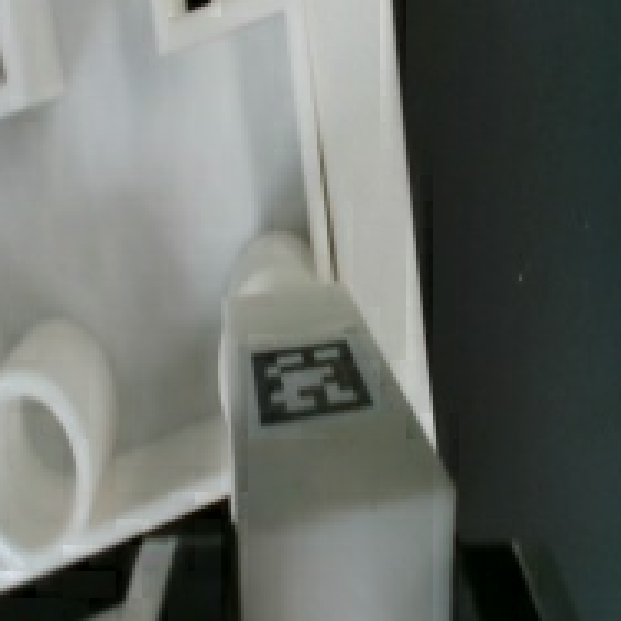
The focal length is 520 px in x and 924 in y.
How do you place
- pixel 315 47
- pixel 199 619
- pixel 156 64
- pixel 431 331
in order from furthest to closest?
pixel 431 331
pixel 156 64
pixel 315 47
pixel 199 619

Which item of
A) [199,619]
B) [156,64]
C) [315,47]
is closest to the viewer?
[199,619]

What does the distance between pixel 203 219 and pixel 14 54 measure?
0.054 meters

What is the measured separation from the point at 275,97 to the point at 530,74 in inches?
3.05

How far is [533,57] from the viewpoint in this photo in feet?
0.521

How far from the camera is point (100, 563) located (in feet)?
0.573

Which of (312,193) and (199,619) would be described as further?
(312,193)

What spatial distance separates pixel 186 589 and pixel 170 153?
0.095m

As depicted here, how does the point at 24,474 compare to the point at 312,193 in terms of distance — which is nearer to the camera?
the point at 312,193

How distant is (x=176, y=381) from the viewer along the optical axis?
164 millimetres

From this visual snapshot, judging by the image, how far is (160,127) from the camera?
0.496ft

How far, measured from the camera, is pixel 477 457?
18.0 cm

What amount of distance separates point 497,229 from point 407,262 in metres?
0.047

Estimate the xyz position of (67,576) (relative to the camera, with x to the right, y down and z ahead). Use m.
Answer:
(-0.081, 0.050, 0.174)

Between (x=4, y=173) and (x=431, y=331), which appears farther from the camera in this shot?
(x=431, y=331)

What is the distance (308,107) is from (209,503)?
73 mm

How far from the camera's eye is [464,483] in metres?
0.181

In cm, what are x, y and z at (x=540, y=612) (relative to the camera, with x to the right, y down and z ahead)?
(3.2, 2.4, 7.4)

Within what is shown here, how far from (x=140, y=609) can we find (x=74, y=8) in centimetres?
10.9

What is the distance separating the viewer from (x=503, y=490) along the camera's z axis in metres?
0.183

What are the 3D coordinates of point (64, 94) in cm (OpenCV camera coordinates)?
(-7.0, -3.5, 14.8)

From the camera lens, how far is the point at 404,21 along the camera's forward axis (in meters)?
0.154

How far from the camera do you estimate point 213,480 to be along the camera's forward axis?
0.144 meters
